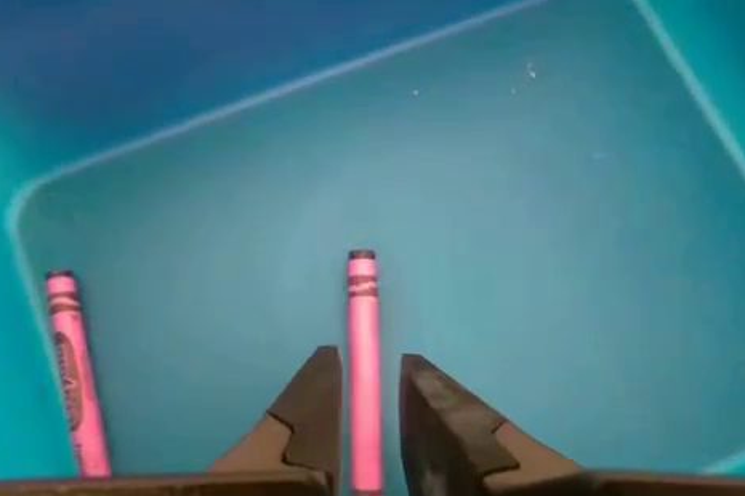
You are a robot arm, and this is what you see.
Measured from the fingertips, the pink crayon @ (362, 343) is 0.050 metres away.
